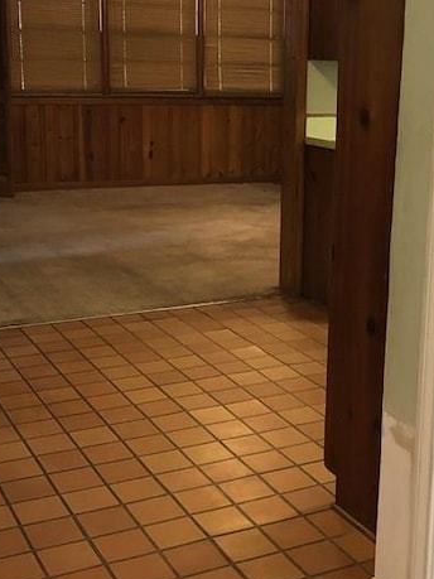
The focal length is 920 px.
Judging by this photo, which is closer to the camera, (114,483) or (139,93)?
(114,483)

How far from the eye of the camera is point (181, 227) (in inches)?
273

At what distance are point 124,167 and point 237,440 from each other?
6064mm

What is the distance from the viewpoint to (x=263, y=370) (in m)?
3.81

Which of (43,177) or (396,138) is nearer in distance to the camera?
(396,138)

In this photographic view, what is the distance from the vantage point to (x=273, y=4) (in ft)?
29.9

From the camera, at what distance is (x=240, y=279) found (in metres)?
5.32

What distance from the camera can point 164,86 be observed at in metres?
8.86

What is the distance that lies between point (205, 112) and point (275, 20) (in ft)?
3.92

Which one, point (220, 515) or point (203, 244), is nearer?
point (220, 515)

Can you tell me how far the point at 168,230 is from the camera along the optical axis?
6835 millimetres

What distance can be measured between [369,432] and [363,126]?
0.82 m

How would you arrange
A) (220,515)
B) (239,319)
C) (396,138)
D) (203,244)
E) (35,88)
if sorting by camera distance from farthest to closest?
1. (35,88)
2. (203,244)
3. (239,319)
4. (220,515)
5. (396,138)

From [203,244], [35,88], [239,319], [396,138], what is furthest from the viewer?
[35,88]

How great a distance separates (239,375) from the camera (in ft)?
12.3

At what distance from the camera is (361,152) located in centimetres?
233

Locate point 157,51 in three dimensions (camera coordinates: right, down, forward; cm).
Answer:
(-56, -226, 874)

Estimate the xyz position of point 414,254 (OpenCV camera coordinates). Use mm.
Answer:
(410, -73, 1885)

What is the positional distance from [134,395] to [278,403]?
0.55 meters

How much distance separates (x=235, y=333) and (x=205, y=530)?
1853mm

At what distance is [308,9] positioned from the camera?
459 centimetres

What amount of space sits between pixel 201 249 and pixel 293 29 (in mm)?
1894

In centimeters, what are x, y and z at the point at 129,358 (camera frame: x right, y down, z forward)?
(-37, 30, 395)
